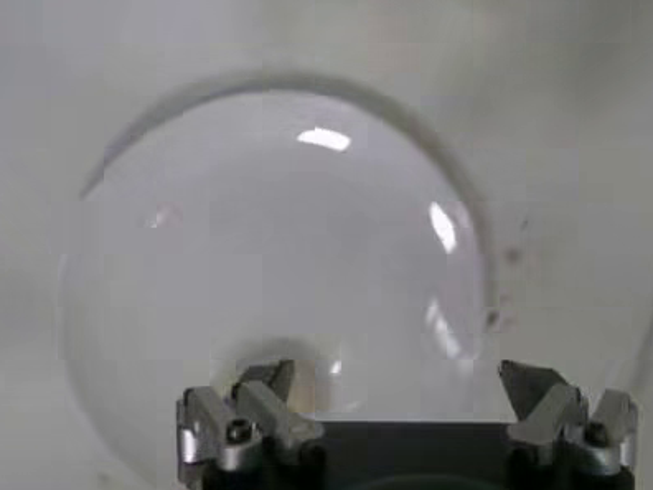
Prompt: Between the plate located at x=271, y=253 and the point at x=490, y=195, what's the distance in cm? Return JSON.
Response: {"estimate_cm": 18.7}

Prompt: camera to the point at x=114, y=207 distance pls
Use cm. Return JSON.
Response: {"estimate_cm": 39.9}

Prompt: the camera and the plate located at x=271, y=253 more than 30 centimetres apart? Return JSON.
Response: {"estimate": true}

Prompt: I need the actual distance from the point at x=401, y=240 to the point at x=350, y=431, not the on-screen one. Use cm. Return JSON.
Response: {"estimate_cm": 28.2}

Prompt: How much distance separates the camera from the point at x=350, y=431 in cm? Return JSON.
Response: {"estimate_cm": 16.1}

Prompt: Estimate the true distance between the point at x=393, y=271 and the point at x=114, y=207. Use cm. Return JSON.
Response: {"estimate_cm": 21.3}

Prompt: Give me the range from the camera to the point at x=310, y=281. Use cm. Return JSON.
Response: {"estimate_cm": 42.9}

